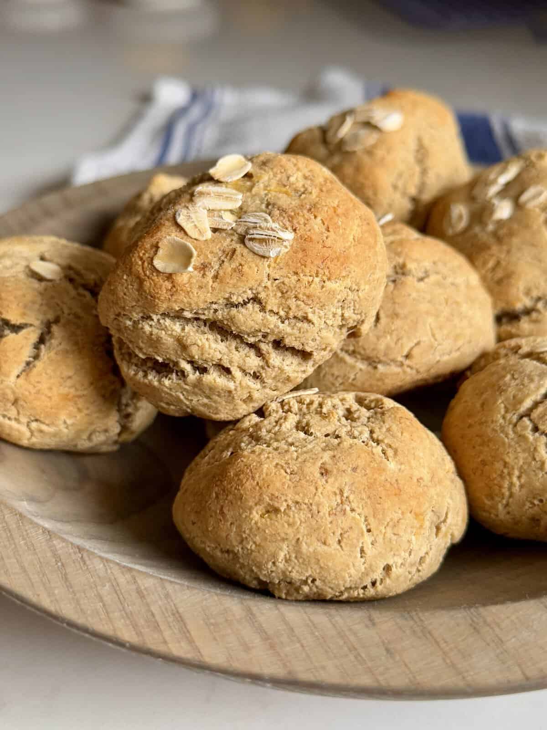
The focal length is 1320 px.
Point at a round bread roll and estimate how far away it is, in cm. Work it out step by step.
Position in the image: (324, 498)
Endpoints: (175, 501), (464, 496)
Size in the image = √((464 - 175)² + (501 - 496)²) = 289 px
Real size ≈ 7.3 cm
Depth = focal length · real size / size in the image = 1320 · 7.3 / 289 = 33.3 cm
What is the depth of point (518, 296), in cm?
39.2
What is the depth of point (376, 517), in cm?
33.1
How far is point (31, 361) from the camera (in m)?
0.364
